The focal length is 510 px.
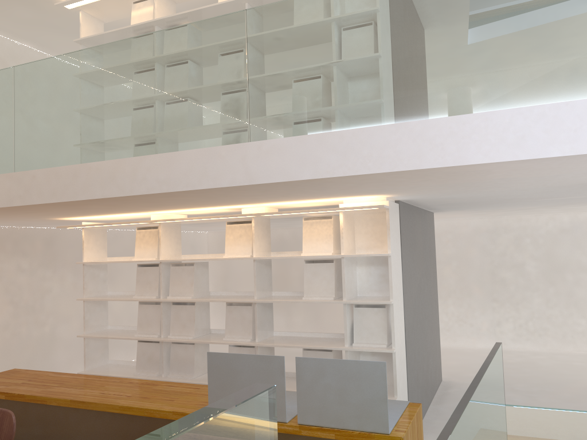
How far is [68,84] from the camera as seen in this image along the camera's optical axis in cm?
330

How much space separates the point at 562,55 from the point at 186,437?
2.35 meters

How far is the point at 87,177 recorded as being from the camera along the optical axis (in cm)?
306

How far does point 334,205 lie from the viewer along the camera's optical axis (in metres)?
4.14

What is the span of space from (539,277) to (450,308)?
1.27 meters

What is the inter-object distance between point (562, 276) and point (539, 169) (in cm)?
505

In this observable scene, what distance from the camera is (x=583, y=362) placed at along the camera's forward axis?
19.9ft

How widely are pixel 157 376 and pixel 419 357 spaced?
2223mm

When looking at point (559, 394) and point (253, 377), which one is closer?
point (253, 377)

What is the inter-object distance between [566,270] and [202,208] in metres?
5.20

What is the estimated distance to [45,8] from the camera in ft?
16.2

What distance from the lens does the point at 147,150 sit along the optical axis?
303cm

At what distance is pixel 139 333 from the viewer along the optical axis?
14.5 feet

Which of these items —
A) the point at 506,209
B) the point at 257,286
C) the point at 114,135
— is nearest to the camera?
the point at 114,135

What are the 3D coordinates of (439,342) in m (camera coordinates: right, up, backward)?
(1.57, -1.32, -5.47)

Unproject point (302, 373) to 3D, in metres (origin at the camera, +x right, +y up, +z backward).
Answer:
(0.05, -0.77, -2.53)

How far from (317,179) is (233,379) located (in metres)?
1.14

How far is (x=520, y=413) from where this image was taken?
221 centimetres

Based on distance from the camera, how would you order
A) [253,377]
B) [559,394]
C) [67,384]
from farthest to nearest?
[559,394] → [67,384] → [253,377]

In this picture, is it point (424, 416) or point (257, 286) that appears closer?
point (257, 286)

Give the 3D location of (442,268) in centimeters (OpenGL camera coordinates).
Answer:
(217, -70, -739)

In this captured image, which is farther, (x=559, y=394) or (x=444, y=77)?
(x=559, y=394)

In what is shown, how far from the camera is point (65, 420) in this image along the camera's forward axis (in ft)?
10.3
